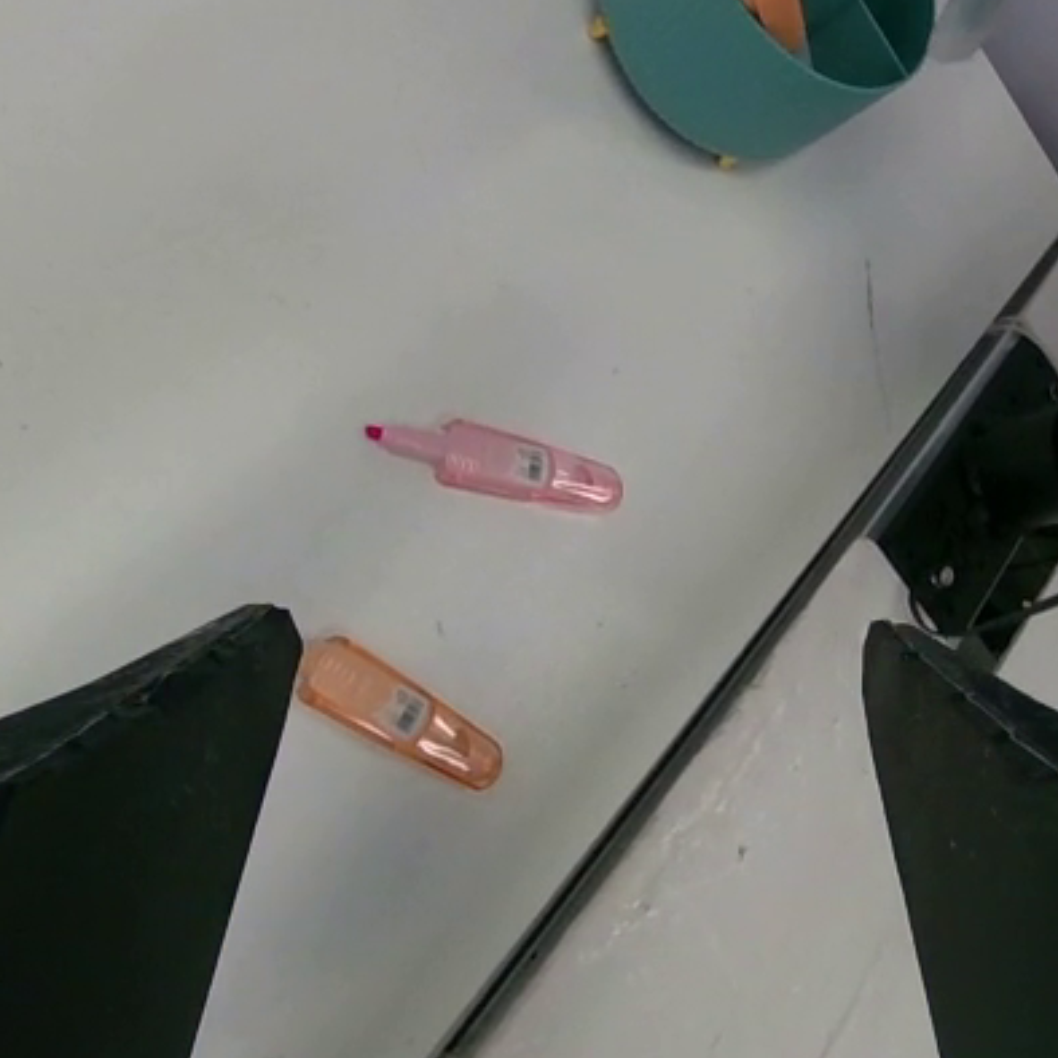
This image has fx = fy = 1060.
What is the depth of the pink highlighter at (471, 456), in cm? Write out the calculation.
Actual size ≈ 11.2 cm
Opposite edges: (365, 430), (621, 494)
Apparent size = √((621 - 365)² + (494 - 430)²) = 264 px
Depth = focal length · actual size / apparent size = 1060 · 11.2 / 264 = 45.0 cm
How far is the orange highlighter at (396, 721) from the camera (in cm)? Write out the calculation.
Actual size ≈ 2.4 cm
Opposite edges: (384, 744), (417, 685)
Apparent size = √((417 - 384)² + (744 - 685)²) = 68 px
Depth = focal length · actual size / apparent size = 1060 · 2.4 / 68 = 37.4 cm
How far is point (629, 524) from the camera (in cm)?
47.1
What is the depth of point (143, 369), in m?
0.370
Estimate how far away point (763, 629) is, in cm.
51.8
